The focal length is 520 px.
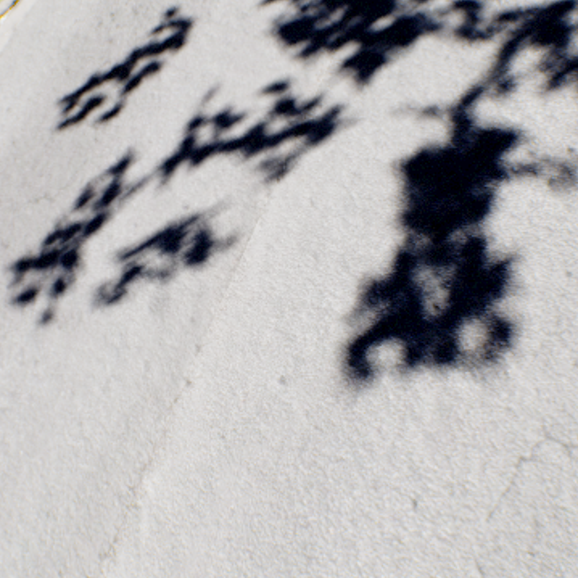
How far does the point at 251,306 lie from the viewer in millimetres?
3431

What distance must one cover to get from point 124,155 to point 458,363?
3.16m

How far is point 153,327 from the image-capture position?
3.60m

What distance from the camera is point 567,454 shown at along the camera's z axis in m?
2.67

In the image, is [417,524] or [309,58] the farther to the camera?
[309,58]

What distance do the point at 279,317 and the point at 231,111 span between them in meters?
1.88

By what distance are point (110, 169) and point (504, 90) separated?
311cm

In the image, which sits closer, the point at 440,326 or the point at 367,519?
the point at 367,519

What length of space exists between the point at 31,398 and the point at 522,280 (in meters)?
3.36

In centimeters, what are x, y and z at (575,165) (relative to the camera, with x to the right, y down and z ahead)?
(163, -73, 316)

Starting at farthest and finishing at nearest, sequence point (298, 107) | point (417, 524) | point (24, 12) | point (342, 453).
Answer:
point (24, 12) → point (298, 107) → point (342, 453) → point (417, 524)

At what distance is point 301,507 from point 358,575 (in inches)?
15.8

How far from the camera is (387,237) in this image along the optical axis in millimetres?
3332

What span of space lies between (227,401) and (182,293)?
856 millimetres

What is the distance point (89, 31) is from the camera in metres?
5.24

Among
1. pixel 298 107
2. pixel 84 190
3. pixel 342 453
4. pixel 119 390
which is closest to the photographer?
pixel 342 453

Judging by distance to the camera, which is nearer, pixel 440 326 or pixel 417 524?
pixel 417 524

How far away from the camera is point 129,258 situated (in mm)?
3891

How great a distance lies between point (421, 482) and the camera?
2.79 metres

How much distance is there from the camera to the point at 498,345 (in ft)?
9.60

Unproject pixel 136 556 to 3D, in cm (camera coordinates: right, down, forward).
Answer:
(-92, 156, 306)

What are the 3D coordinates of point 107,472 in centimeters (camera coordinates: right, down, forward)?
(-119, 117, 330)

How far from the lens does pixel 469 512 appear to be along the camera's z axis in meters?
2.69
